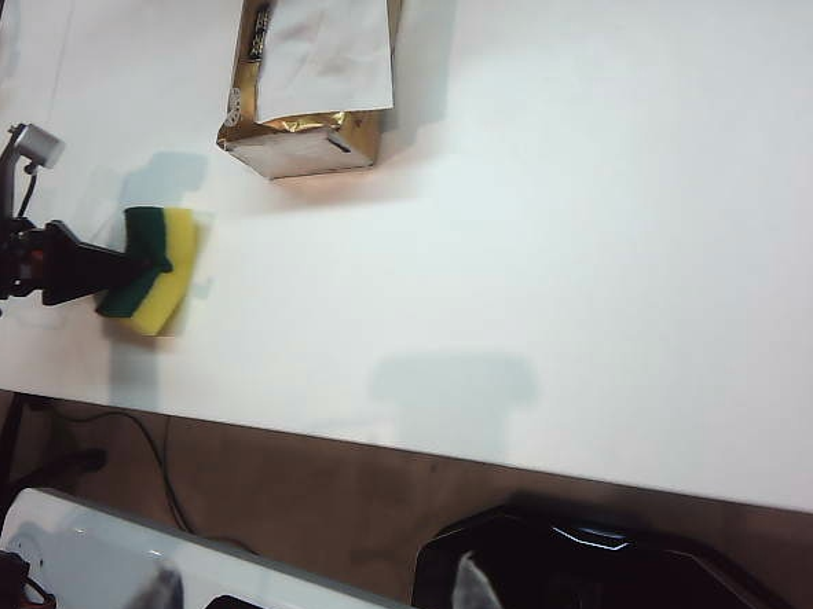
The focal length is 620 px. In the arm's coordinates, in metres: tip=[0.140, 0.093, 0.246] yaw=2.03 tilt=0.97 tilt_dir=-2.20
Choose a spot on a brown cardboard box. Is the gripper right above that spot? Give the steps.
Brown cardboard box: pixel (297, 145)
Spot straight below the gripper: (654, 531)
Offset right in the image ≈ -0.179 m
Offset up in the image ≈ 0.222 m
Image right, in the arm's axes = (cos(yaw), sin(yaw)) = (cos(2.03), sin(2.03)) = (-0.443, 0.896)
Image up, in the arm's axes = (-sin(yaw), cos(yaw)) = (-0.896, -0.443)
Move = offset right × image right + offset up × image up = -0.179 × (-0.443, 0.896) + 0.222 × (-0.896, -0.443) = (-0.120, -0.259) m
New position = tip + move = (0.140, 0.093) + (-0.120, -0.259) = (0.020, -0.166) m
Distance to move = √((-0.120)² + (-0.259)²) = 0.285 m
Lined up (within 0.02 m)? 0.285 ≥ 0.02, so no
